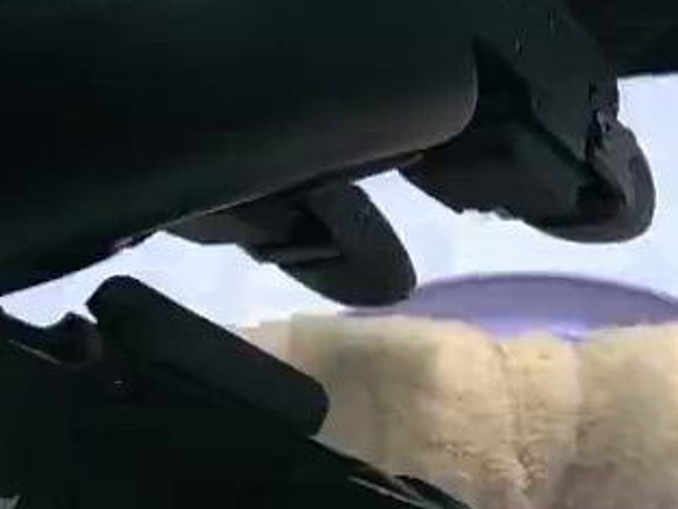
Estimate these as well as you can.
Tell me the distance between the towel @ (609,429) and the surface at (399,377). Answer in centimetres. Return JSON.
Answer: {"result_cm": 5.6}
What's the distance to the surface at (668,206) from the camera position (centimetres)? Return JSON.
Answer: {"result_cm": 39.1}
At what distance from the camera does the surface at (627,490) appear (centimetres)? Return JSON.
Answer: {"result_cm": 20.8}
